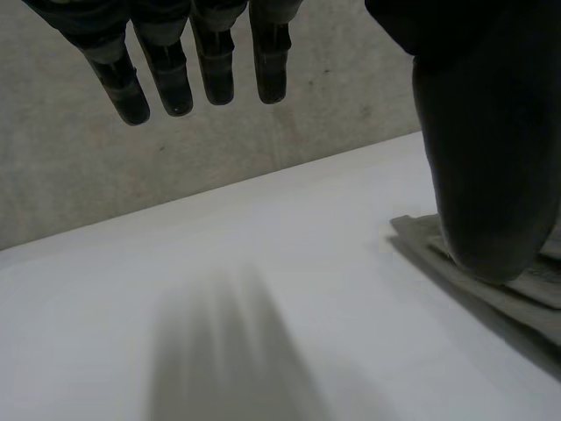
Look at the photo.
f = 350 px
- camera range to the spot at [121, 193]: 25 inches
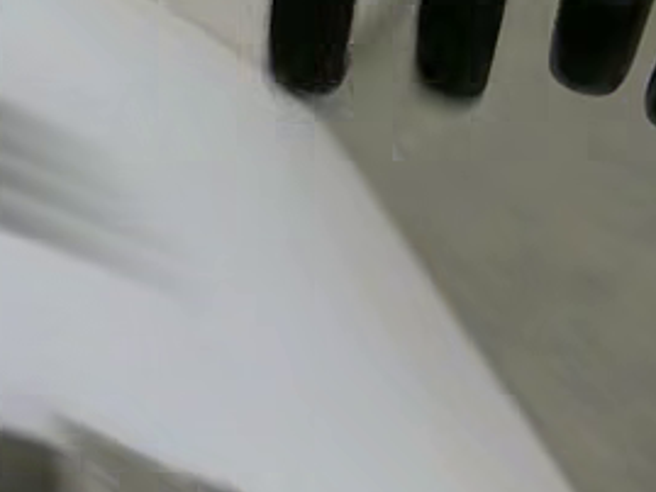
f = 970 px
- camera range to the spot at [549, 32]: 32 inches
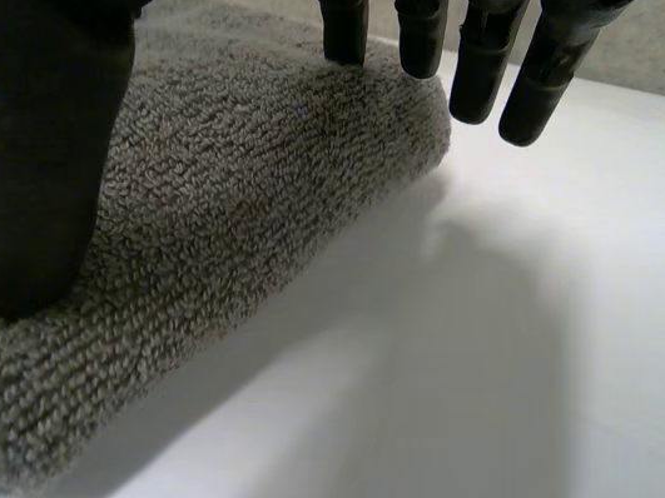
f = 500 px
- camera range to the spot at [432, 295]: 9 inches
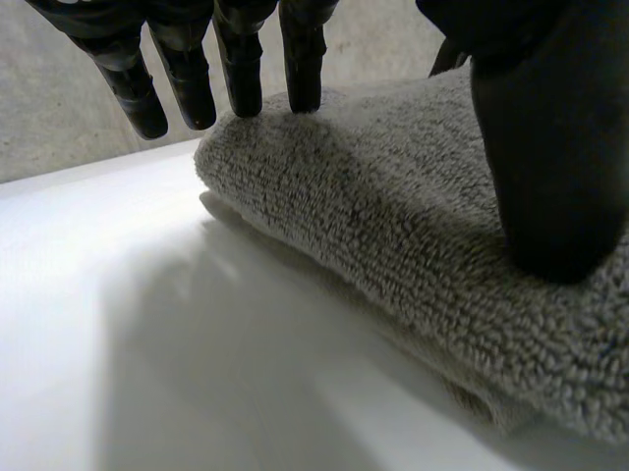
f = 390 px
- camera range to the spot at [353, 61]: 30 inches
